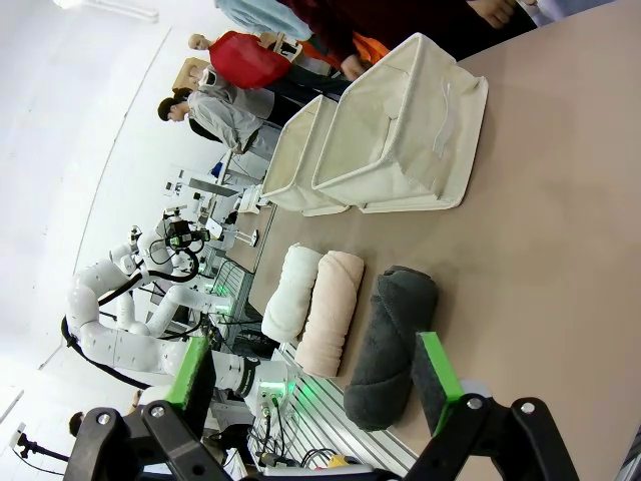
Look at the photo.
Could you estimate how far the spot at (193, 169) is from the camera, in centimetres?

448.8cm

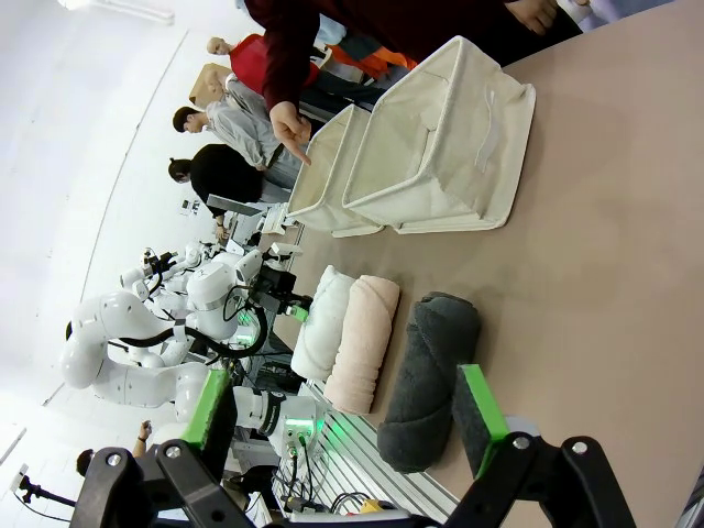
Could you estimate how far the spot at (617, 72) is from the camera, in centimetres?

34.4cm

